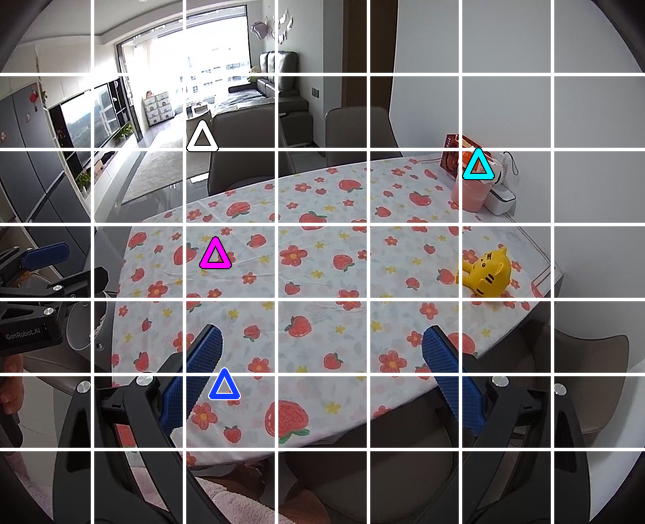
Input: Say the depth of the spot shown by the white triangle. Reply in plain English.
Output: The camera depth at the spot shown by the white triangle is 3088 mm.
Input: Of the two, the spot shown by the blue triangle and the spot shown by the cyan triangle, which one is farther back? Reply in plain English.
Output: Of the spot shown by the blue triangle and the spot shown by the cyan triangle, the more remote from the camera is the spot shown by the cyan triangle.
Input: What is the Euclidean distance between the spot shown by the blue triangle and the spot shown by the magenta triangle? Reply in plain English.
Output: The estimated distance from the spot shown by the magenta triangle to the spot shown by the blue triangle is 348 mm.
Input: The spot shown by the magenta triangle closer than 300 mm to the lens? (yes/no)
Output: no
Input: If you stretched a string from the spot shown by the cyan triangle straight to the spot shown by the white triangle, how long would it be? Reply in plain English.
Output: The straight-line distance between the spot shown by the cyan triangle and the spot shown by the white triangle is 3709 mm.
